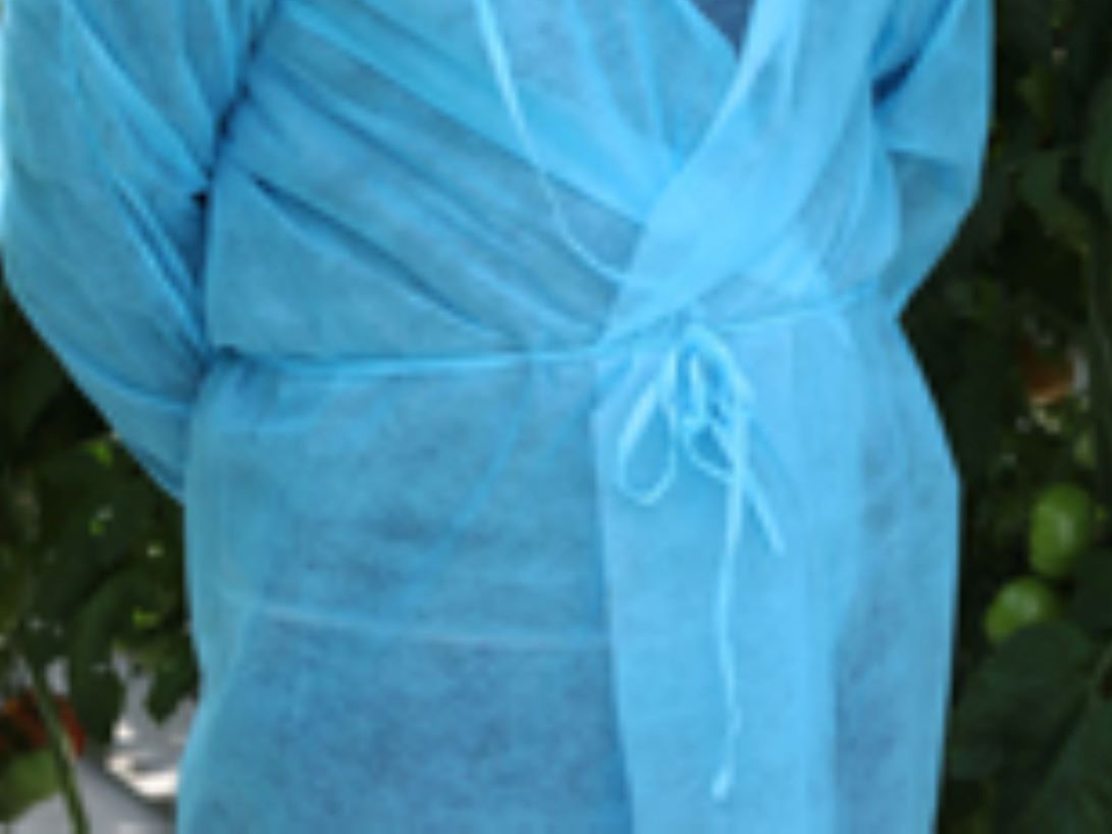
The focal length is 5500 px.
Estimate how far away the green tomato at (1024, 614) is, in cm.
290.1
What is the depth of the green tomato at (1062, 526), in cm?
290.3
